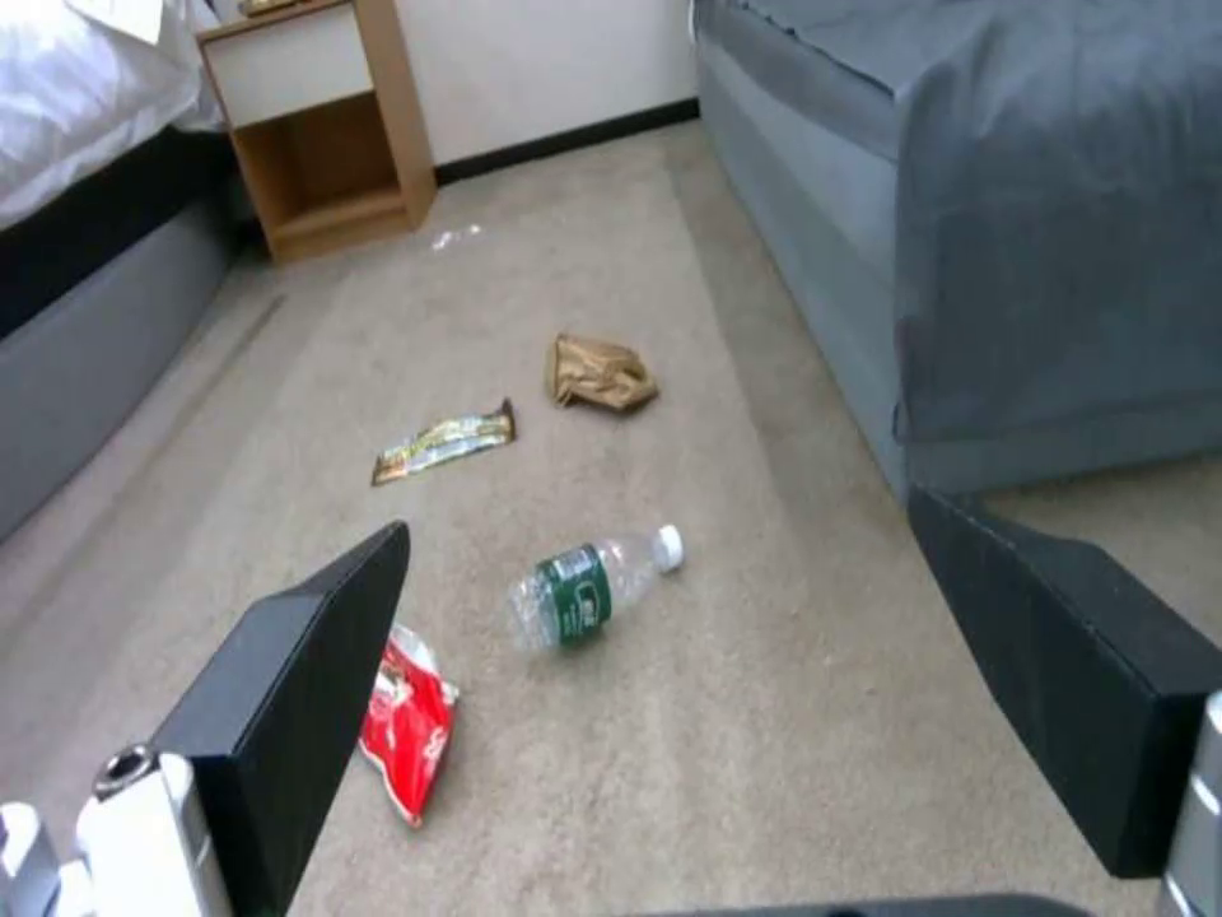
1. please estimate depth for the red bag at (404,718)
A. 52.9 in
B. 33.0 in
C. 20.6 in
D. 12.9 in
C.
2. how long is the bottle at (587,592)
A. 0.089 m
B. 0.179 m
B.
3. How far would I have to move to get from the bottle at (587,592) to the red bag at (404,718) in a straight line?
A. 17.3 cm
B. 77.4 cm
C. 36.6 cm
A.
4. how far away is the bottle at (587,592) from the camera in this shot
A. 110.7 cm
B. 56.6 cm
B.
